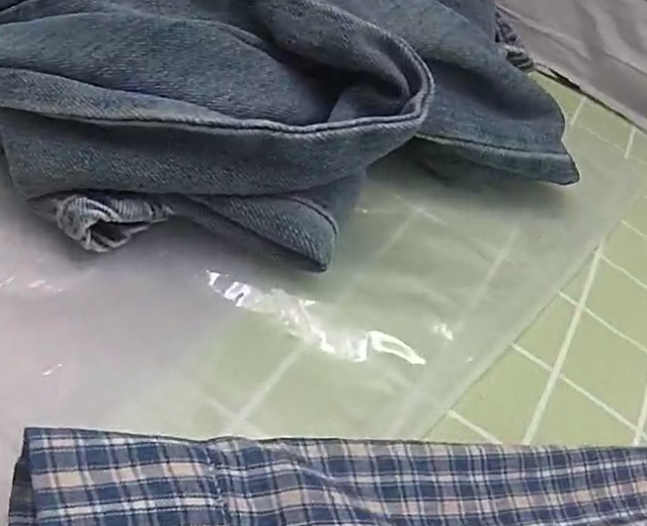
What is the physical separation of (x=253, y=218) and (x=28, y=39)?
0.334 ft

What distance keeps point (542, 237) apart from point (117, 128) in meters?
0.188

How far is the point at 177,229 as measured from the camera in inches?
9.97

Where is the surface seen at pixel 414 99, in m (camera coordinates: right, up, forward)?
(0.033, 0.057, 0.249)

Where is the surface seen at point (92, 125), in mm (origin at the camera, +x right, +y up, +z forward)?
(-72, 47, 228)

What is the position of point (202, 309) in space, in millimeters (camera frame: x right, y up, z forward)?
(-38, -15, 228)

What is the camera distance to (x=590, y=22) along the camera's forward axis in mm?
486

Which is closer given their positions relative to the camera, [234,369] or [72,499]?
[72,499]

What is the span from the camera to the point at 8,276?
0.719 feet

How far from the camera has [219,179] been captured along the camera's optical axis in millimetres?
231

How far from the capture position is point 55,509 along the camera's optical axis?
0.140 metres

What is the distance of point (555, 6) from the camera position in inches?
19.44

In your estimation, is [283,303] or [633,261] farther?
[633,261]

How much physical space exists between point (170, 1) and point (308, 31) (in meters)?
0.052

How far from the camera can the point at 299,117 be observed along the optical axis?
25.1 cm

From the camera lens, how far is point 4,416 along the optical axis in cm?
18.0

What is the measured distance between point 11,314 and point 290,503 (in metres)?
0.105

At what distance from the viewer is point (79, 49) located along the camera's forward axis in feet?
0.768

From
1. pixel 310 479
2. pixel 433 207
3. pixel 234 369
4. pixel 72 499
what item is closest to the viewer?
pixel 72 499

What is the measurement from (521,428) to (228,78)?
0.149m

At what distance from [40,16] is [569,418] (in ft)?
0.776

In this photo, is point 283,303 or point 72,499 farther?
point 283,303

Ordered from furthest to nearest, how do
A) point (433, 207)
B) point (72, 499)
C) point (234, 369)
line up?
point (433, 207) → point (234, 369) → point (72, 499)
